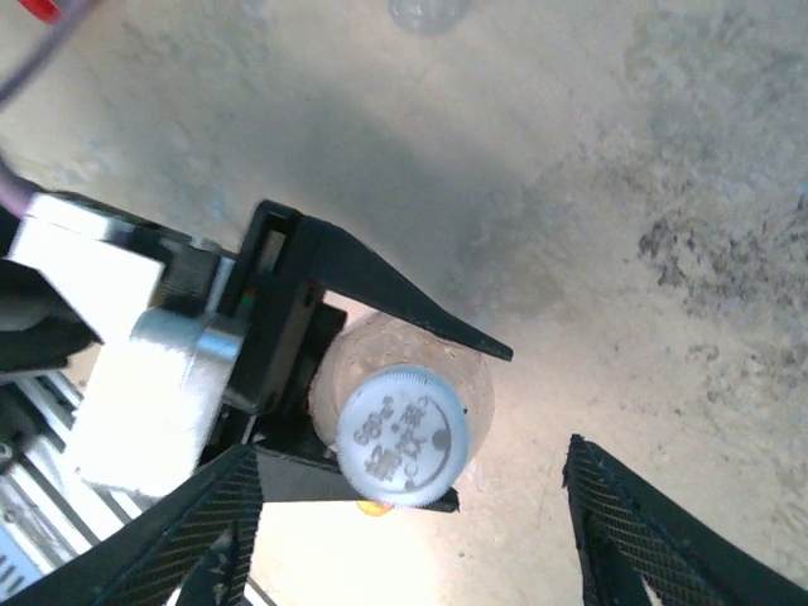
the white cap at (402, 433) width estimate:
2.9 cm
